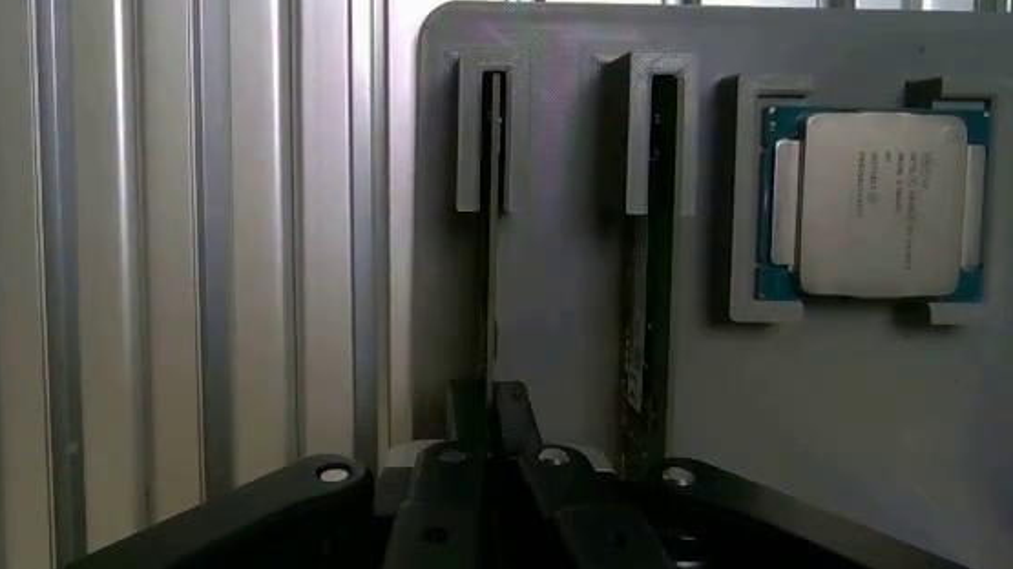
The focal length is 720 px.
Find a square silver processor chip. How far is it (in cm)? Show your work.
Location: (880, 230)
Endpoints: (878, 295), (885, 113)
Apparent size = √((885 − 878)² + (295 − 113)²) = 182 px
Real size ≈ 4.2 cm
Depth = focal length × real size / apparent size = 720 × 4.2 / 182 = 16.6 cm
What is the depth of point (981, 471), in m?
0.179
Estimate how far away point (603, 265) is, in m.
0.177
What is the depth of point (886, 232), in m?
0.162
